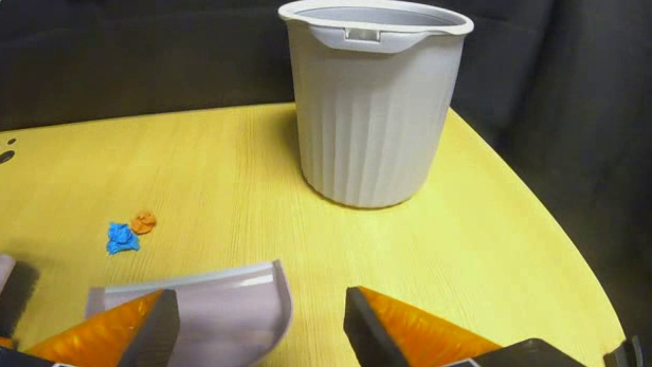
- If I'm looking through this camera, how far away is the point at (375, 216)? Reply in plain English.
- Estimated at 0.434 metres.
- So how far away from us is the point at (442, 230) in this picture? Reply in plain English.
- 0.412 metres, roughly.
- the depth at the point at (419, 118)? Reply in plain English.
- Looks like 0.350 metres.
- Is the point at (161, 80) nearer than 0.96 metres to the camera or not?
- Yes
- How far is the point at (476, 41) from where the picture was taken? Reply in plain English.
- 0.611 metres from the camera.
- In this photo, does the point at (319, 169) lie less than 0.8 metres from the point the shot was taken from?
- Yes
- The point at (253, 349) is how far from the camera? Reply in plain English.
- That's 0.276 metres.
